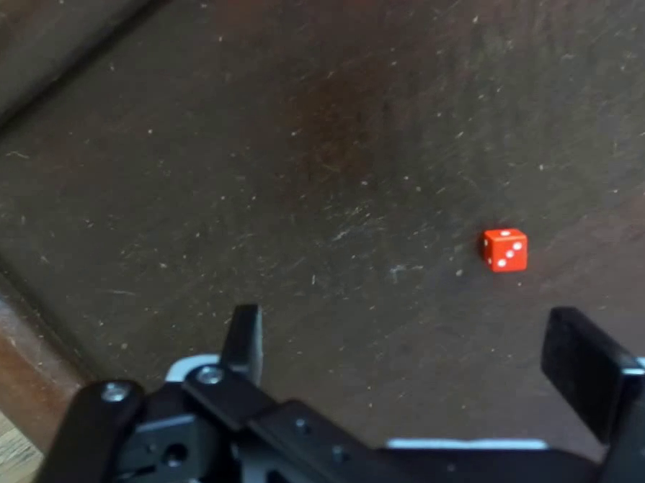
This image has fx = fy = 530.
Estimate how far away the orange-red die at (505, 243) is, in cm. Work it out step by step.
Actual size ≈ 1.9 cm
Edges: (505, 229), (505, 271)
Size in the image = 271 - 229 = 42 px
Distance from the camera = focal length × actual size / size in the image = 530 × 1.9 / 42 = 24.0 cm
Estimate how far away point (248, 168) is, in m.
0.245
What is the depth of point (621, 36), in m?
0.222
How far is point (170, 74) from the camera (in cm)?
23.4
